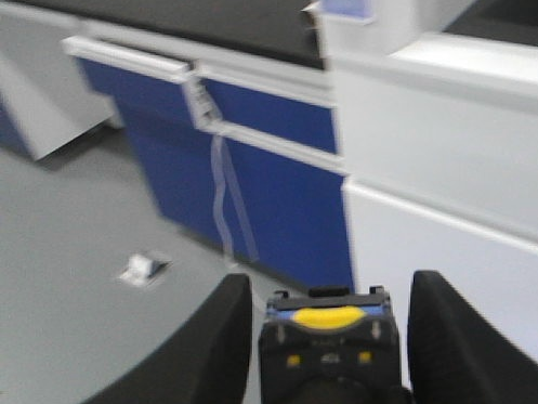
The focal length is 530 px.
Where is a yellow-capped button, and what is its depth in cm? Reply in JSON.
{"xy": [342, 316], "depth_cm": 11.4}
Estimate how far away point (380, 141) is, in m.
0.73
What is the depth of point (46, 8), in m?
1.28
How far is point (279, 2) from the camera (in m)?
1.06
